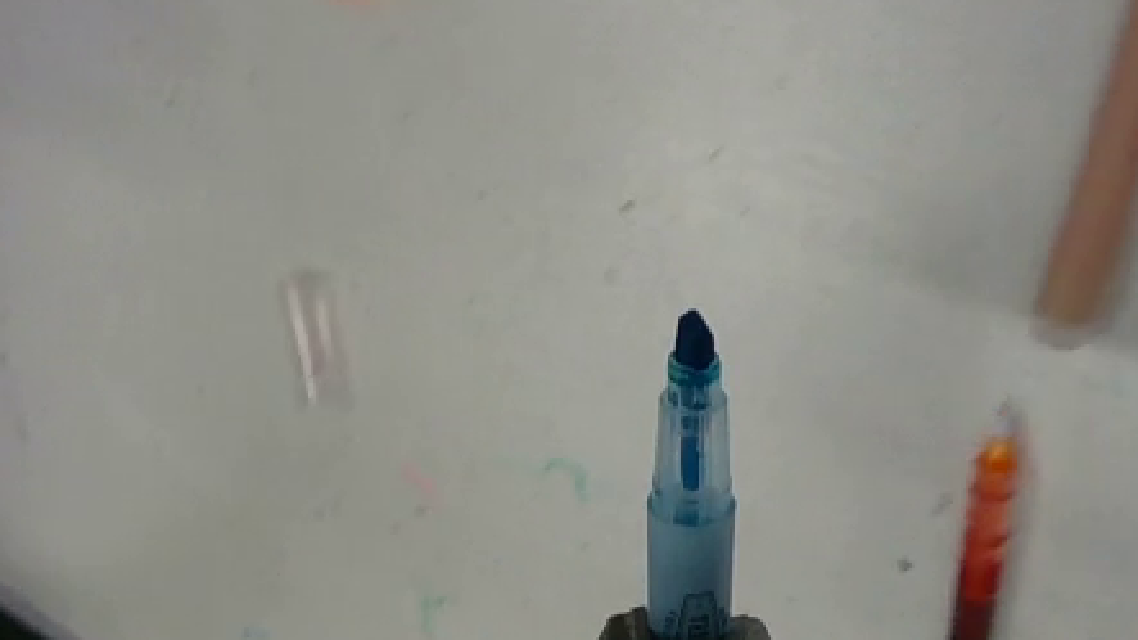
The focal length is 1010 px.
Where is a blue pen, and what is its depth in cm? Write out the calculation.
Location: (692, 505)
Edge pixels: (648, 610), (728, 610)
Size in pixels = 728 - 648 = 80 px
True size: about 1.0 cm
Distance from the camera = focal length * true size / size in pixels = 1010 * 1.0 / 80 = 12.6 cm
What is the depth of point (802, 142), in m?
0.213
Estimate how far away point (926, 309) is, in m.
0.214
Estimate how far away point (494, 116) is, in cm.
24.8
